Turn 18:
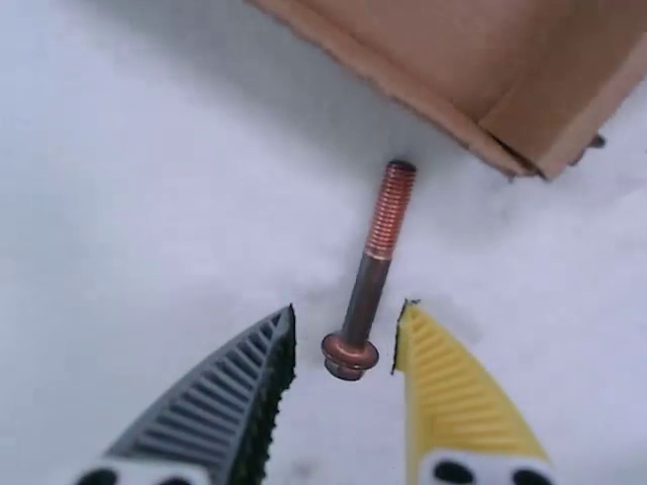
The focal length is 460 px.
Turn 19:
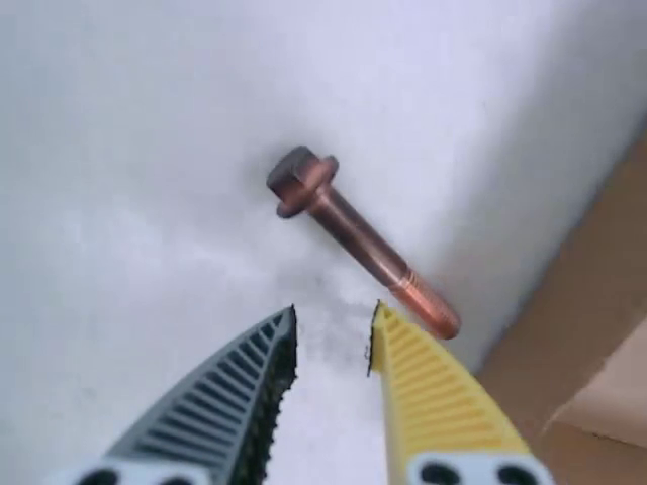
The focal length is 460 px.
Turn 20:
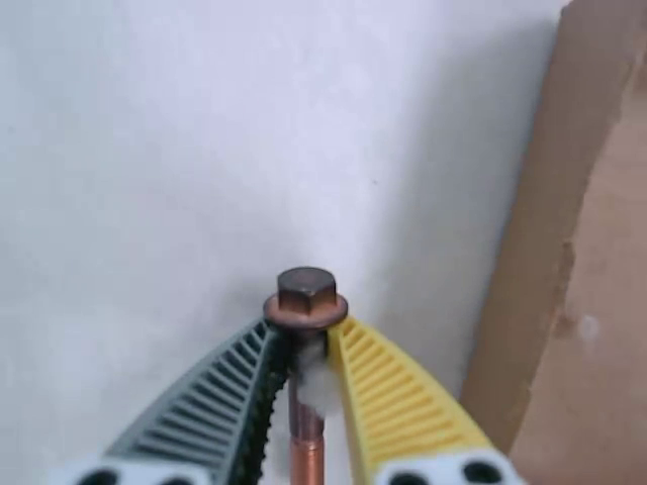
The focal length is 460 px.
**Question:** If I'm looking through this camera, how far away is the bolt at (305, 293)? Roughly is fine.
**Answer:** 0.11 m.

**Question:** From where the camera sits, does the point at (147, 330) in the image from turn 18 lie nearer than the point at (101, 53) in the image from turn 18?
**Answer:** No.

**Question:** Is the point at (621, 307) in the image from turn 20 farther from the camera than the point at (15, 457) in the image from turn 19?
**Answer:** No.

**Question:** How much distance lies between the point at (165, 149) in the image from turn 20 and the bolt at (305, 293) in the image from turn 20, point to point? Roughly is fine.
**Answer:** 0.05 m.

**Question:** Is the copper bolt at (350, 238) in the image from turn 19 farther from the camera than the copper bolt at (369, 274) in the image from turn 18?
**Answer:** No.

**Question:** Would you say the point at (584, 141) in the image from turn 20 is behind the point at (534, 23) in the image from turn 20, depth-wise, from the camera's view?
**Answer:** No.

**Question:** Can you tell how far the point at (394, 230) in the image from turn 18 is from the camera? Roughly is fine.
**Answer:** 0.14 m.

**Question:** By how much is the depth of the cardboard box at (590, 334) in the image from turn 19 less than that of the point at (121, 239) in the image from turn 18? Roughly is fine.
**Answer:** 0.04 m.

